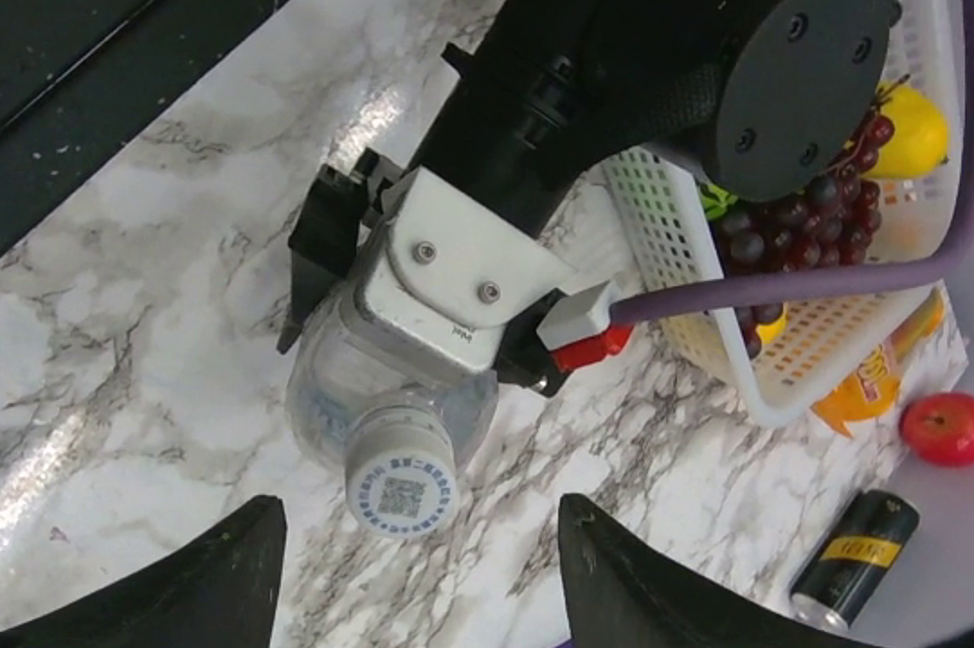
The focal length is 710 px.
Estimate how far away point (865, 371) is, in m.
0.566
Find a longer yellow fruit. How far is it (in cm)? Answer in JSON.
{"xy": [917, 150], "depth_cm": 47.1}
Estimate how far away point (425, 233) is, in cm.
18.0
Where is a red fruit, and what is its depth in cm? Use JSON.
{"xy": [949, 429], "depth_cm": 69.6}
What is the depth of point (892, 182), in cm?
54.4
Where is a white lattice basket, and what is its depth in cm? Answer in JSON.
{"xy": [829, 335], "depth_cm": 51.1}
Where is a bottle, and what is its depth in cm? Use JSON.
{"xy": [400, 434], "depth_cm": 18.6}
